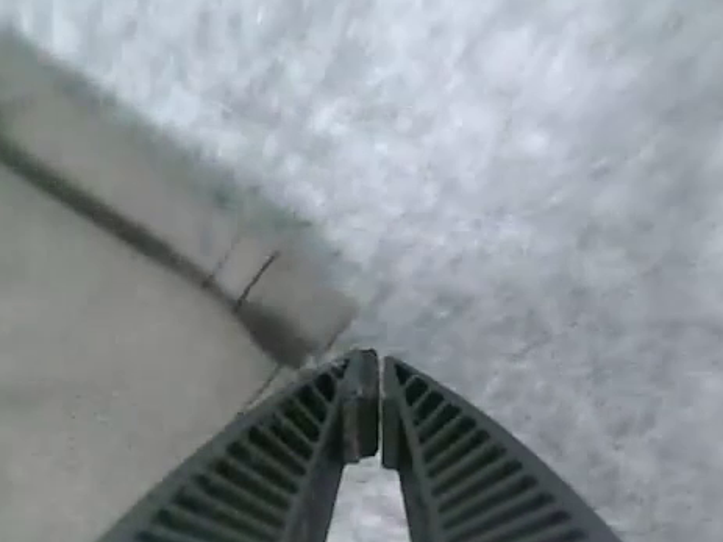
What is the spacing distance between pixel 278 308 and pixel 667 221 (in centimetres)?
9.5

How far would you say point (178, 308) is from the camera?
0.465 ft

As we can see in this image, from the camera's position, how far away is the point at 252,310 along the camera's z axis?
143 mm

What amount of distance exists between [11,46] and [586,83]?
4.73 inches

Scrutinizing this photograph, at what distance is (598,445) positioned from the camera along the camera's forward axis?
0.546 feet

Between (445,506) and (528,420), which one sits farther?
(528,420)

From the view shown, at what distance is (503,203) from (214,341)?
0.07m

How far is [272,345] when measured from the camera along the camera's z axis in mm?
145

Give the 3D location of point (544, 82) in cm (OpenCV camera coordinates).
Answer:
(4.2, -4.3, 15.7)

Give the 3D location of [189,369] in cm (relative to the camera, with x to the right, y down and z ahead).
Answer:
(-3.4, 1.9, 14.3)

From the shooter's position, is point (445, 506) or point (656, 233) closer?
point (445, 506)

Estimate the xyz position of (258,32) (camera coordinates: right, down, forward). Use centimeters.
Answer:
(-2.1, -5.0, 14.8)

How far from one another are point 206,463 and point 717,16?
0.15m

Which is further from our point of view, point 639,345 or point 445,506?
point 639,345

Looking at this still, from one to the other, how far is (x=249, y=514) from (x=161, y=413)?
5.6 centimetres

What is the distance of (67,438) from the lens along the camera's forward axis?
0.14 m

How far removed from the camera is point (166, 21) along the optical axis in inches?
5.73

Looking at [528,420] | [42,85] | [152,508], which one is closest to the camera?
[152,508]

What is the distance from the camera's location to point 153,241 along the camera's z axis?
0.459 ft

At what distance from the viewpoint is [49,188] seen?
0.475 feet

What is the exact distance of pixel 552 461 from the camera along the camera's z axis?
16.5 centimetres

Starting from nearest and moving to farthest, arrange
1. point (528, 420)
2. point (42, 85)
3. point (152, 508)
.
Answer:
1. point (152, 508)
2. point (42, 85)
3. point (528, 420)

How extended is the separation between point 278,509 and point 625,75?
0.407 feet
